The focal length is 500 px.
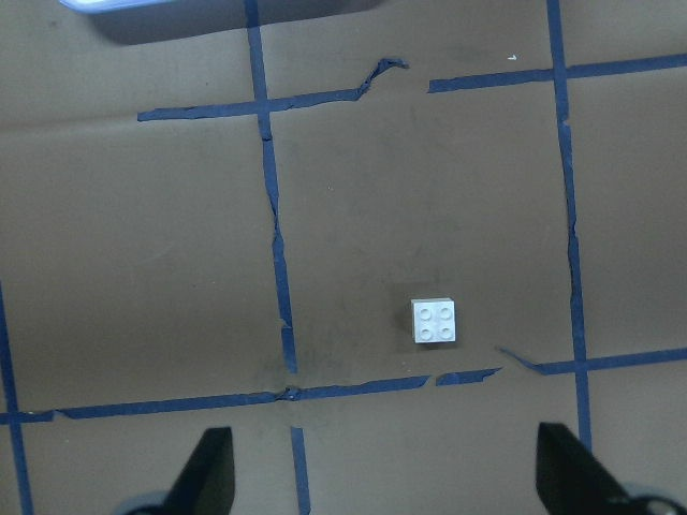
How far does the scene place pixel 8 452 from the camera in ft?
1.39

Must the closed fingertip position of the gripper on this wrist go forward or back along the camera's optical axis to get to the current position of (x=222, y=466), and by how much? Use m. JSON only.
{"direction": "back", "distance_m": 0.027}

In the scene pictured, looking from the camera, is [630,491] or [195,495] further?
[630,491]

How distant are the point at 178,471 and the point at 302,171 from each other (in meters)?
0.27

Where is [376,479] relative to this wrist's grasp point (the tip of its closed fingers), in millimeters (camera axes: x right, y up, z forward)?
(14, -128, 257)

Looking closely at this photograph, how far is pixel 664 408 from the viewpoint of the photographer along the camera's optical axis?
1.345 feet

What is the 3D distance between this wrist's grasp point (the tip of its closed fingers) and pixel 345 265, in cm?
25.3

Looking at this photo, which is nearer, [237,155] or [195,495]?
[195,495]

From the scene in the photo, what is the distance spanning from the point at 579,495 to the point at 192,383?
0.35 m

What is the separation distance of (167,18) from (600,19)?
1.127ft

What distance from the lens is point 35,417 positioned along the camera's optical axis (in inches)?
16.56

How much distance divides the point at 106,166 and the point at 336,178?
188mm

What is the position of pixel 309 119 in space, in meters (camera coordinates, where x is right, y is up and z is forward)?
(-0.029, 0.111, 0.401)

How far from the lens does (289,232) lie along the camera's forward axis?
1.335ft

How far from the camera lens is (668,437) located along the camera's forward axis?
1.350 feet

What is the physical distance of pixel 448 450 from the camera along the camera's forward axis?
16.34 inches

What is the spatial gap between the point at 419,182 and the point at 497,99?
90 mm

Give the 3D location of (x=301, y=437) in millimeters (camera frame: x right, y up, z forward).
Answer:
(-37, -150, 417)

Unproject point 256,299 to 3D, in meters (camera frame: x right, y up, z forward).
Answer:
(-0.074, -0.035, 0.411)

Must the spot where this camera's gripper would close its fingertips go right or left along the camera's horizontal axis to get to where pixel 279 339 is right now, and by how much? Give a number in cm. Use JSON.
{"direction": "left", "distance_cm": 6.6}

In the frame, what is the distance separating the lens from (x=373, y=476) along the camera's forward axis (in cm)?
41.7

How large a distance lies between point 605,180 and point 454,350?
182mm

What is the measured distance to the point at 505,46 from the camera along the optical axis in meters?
0.40

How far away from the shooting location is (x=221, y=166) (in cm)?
40.5
